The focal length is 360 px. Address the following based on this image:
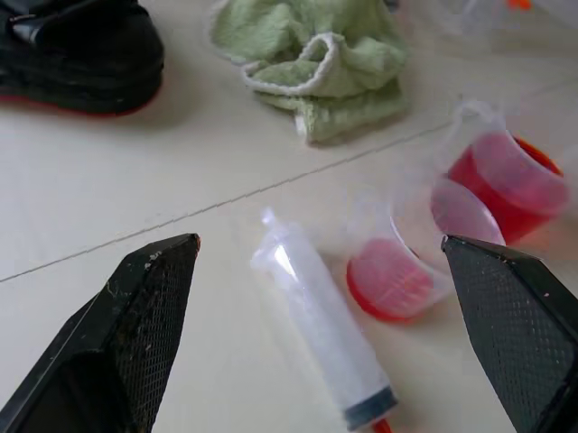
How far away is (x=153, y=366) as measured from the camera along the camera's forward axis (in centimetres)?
7.1

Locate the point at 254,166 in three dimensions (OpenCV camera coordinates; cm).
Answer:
(-3.1, -4.6, 32.3)

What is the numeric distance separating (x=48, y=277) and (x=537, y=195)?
34.7 centimetres

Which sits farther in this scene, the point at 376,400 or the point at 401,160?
the point at 401,160

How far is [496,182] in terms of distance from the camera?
0.271 metres

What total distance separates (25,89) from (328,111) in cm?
26.2

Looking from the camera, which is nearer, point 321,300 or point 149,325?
point 149,325

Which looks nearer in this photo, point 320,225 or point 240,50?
point 320,225

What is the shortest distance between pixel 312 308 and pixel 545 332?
18.3 centimetres

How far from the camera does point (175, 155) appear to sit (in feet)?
1.022

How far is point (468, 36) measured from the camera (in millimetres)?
539

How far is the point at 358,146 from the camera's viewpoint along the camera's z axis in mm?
368

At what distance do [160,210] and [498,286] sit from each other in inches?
9.81

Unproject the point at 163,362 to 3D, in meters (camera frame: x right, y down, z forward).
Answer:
(-0.027, 0.031, 0.075)

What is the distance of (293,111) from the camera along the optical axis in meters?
0.376

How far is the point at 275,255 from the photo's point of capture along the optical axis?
0.830ft

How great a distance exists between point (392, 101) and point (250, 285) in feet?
0.888

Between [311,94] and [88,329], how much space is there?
31.8cm

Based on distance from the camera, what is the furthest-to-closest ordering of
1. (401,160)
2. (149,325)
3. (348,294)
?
1. (401,160)
2. (348,294)
3. (149,325)

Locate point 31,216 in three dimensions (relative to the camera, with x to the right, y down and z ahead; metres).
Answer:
(-0.184, -0.001, 0.253)

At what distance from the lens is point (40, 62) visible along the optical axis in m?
0.268

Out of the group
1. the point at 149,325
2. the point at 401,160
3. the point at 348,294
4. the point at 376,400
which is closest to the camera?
the point at 149,325

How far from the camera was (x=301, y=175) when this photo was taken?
33.0cm
